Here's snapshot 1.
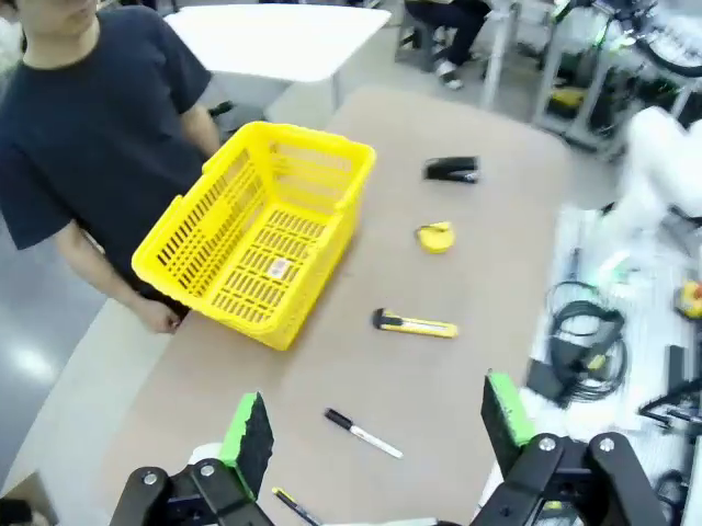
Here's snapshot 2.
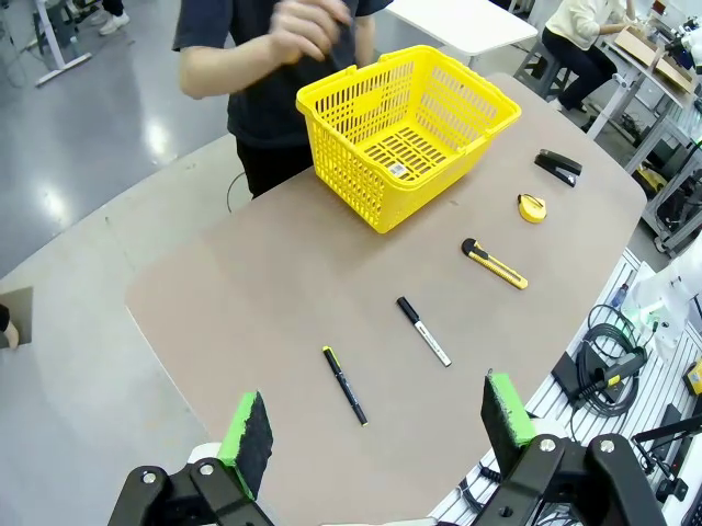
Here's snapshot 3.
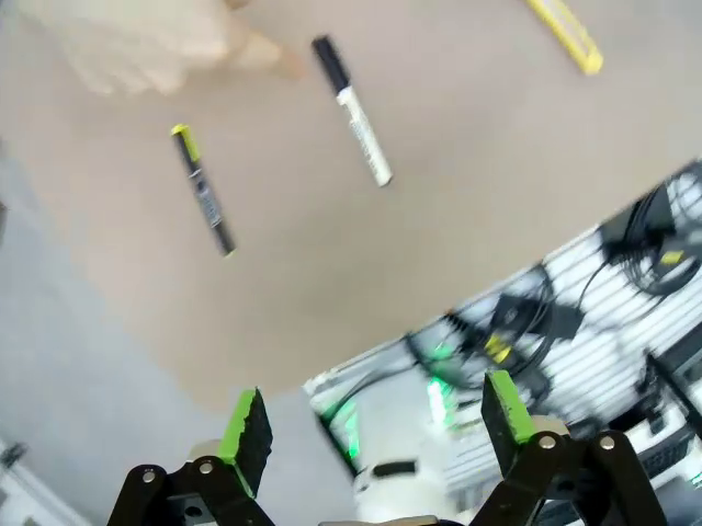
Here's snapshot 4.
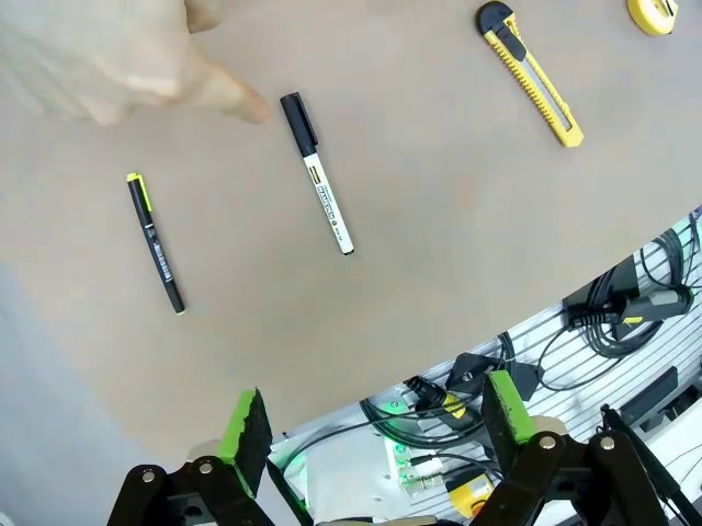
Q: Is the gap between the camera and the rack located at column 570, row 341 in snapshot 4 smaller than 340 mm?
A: no
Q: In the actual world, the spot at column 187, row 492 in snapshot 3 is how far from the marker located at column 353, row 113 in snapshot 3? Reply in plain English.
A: 305 mm or so.
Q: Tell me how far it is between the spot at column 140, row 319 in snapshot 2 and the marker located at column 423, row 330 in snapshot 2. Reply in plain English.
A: Best guess: 464 mm.
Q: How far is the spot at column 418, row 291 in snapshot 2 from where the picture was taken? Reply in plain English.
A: Roughly 670 mm.
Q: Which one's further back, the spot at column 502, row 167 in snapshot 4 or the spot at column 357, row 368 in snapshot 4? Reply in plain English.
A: The farther one is the spot at column 357, row 368 in snapshot 4.
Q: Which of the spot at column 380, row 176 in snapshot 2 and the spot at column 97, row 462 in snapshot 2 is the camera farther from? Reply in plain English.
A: The spot at column 97, row 462 in snapshot 2 is further away.
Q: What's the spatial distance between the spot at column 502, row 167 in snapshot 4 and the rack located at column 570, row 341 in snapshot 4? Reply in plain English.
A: Around 374 mm.
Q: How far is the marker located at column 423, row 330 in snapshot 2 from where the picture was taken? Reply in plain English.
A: The depth is 633 mm.
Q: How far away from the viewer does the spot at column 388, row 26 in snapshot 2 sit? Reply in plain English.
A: The spot at column 388, row 26 in snapshot 2 sits about 2808 mm away.
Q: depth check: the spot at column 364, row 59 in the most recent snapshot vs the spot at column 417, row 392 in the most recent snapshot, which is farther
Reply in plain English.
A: Looks like the spot at column 417, row 392 in the most recent snapshot.
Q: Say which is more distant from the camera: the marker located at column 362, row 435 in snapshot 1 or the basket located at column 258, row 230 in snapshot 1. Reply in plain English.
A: The basket is farther.
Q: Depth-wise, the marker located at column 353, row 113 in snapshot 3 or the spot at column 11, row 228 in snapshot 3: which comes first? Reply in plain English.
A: Pretty sure it's the marker located at column 353, row 113 in snapshot 3.
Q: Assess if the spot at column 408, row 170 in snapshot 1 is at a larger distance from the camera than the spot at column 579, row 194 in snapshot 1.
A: no
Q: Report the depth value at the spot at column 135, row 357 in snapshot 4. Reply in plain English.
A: That's 363 mm.
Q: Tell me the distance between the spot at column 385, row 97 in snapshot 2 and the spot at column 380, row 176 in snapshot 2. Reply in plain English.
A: 299 mm or so.
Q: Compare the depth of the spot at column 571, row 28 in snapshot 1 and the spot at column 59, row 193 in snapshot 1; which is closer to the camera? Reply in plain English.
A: The spot at column 59, row 193 in snapshot 1, by the look of it.
